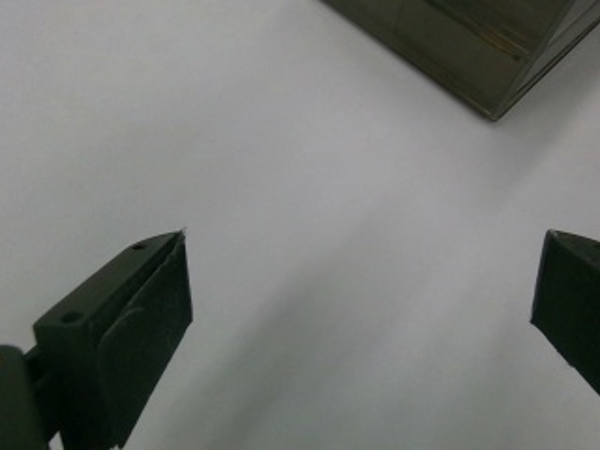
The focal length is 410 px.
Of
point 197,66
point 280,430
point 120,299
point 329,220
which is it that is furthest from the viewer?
point 197,66

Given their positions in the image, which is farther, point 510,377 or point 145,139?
point 145,139

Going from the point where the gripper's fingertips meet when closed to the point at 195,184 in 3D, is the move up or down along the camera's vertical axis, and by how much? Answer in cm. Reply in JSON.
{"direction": "up", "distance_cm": 2.4}

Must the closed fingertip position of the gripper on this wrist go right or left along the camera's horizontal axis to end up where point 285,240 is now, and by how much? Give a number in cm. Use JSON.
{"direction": "left", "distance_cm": 2.1}

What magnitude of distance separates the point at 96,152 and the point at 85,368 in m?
0.133

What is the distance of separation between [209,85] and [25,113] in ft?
0.259

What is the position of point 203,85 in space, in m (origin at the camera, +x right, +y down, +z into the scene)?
(-0.044, -0.065, 0.191)

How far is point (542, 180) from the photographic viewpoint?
6.85 inches

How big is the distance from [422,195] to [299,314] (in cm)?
7.2

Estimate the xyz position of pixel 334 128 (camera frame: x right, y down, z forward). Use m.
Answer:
(0.016, -0.043, 0.182)

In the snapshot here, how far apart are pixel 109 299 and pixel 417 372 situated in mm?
109

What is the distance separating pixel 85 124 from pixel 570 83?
0.233 metres

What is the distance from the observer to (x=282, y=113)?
0.185 meters

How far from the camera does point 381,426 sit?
0.133 meters

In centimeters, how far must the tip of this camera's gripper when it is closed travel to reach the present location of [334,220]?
5.2

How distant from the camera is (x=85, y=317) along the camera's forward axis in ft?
0.205

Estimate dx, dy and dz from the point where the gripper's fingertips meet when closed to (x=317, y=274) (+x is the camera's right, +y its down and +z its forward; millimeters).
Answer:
(-9, 11, 42)

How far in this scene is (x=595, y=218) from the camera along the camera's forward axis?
167 mm

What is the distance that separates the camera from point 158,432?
0.132 meters

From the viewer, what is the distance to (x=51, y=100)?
18.5cm

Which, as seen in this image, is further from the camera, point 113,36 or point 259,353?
point 113,36

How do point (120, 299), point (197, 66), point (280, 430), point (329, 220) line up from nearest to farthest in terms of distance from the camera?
1. point (120, 299)
2. point (280, 430)
3. point (329, 220)
4. point (197, 66)

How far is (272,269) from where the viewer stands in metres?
0.155

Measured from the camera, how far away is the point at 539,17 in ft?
0.451

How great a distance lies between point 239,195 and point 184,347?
61 millimetres

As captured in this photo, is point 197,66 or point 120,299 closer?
point 120,299

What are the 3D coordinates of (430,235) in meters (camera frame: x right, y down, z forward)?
(0.053, 0.004, 0.162)
